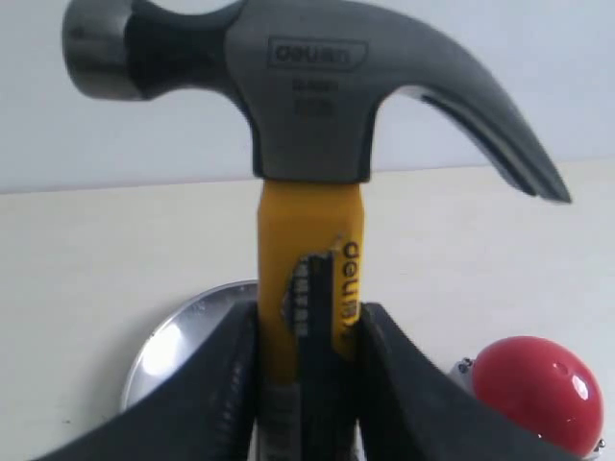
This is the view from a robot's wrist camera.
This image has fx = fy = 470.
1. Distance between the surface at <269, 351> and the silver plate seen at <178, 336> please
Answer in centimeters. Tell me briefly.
Somewhere around 28.5 cm.
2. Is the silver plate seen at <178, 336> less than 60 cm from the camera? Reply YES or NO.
YES
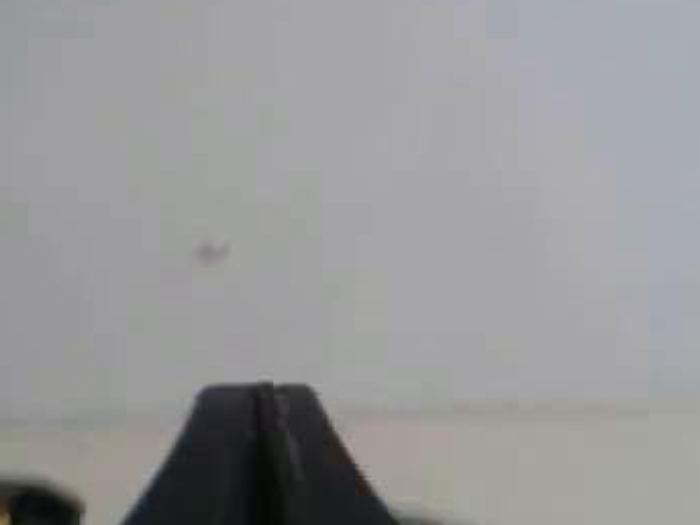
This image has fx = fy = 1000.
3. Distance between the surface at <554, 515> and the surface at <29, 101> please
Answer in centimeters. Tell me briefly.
Somewhere around 42.8 cm.
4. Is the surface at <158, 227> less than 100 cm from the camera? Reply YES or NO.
YES
